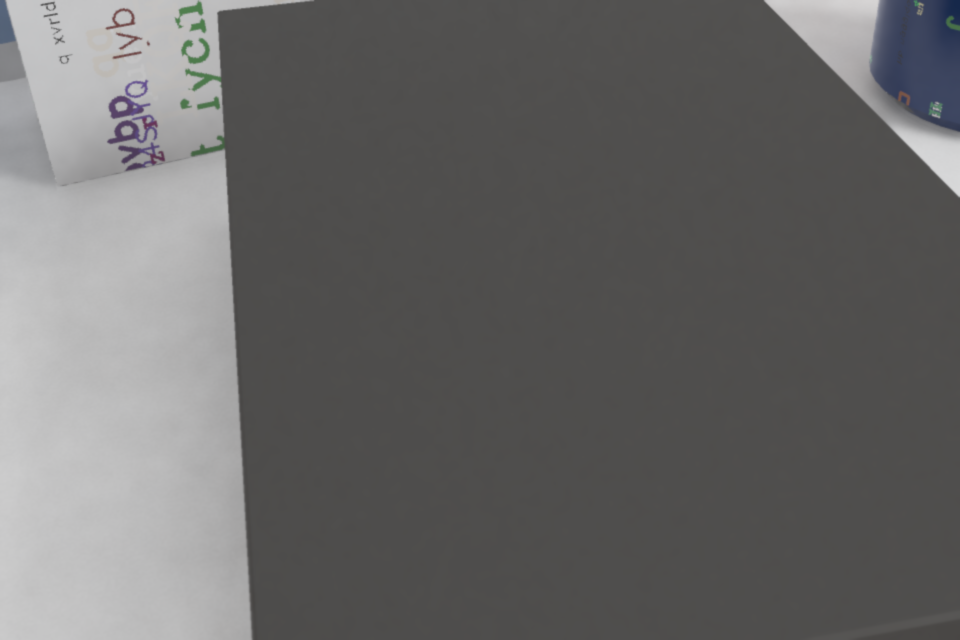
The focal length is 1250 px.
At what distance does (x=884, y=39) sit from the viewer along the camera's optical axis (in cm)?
42.6

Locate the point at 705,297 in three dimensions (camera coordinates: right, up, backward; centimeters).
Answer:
(4.2, 0.4, -23.3)

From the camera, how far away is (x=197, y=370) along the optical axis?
0.329m

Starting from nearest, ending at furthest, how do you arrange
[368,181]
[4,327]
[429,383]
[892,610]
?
[892,610]
[429,383]
[368,181]
[4,327]

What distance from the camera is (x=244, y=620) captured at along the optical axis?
260 millimetres

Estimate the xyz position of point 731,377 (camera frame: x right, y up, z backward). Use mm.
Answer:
(43, -10, -214)

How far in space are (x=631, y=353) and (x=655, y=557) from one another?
0.048 meters

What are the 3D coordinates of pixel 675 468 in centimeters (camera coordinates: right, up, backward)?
(3.1, -2.3, -19.6)

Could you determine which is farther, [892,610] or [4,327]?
[4,327]

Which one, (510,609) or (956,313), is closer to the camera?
(510,609)

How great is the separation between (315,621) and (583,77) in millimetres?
177

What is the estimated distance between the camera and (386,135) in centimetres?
29.0

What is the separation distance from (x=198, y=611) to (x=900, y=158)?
0.179 metres

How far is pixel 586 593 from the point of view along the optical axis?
0.578 ft

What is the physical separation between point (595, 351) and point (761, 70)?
0.122m

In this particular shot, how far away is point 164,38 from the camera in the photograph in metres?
0.398

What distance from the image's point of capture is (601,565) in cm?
18.0

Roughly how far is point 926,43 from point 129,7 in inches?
10.00

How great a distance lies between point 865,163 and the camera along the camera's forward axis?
27.1 cm

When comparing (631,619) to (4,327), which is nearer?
(631,619)

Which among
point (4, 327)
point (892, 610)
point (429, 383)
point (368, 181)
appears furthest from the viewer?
point (4, 327)

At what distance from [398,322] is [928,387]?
0.093 metres

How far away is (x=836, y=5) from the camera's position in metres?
0.507
